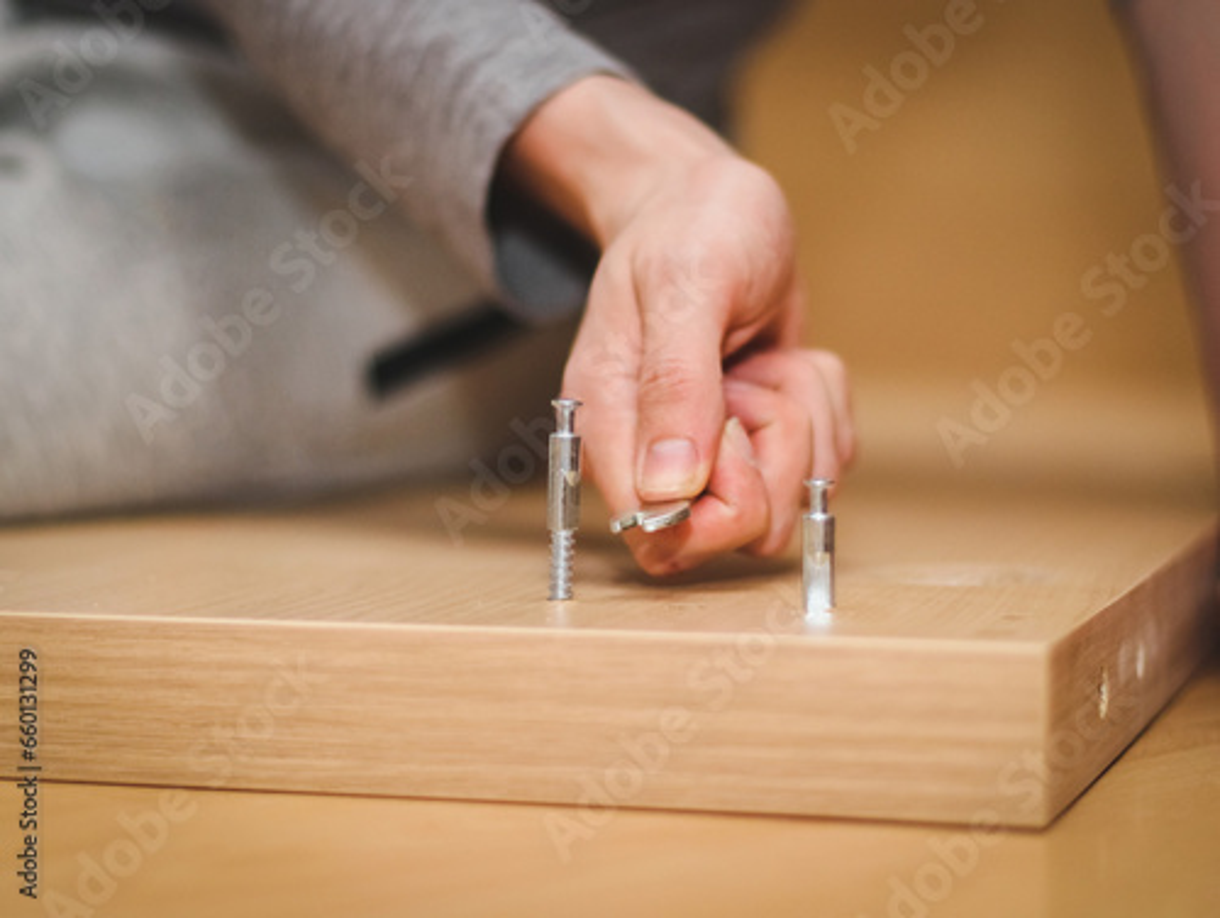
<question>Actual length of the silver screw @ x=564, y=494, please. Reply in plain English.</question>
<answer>The longest measurement of the silver screw @ x=564, y=494 is around 4.4cm.</answer>
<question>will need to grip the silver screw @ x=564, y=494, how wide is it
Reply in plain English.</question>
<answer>The silver screw @ x=564, y=494 is approximately 0.7cm in width.</answer>
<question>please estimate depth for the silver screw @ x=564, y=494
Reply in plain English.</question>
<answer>The silver screw @ x=564, y=494 is at a depth of 52.5cm.</answer>
